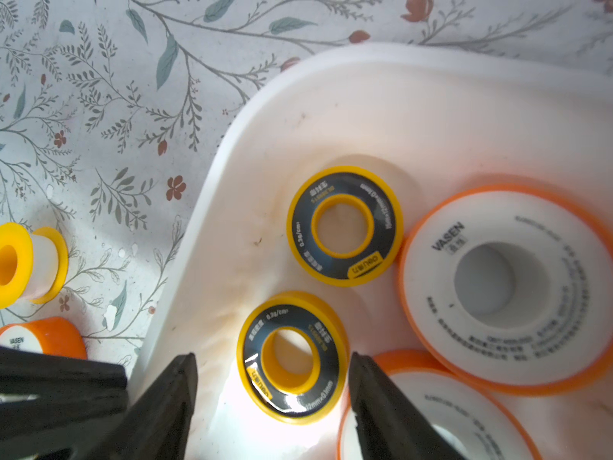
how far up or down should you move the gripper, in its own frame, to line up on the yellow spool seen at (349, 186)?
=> Shift 48 millimetres up.
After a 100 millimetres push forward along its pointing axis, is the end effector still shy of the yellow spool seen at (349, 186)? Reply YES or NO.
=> NO
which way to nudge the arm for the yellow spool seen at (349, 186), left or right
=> Right, no doubt.
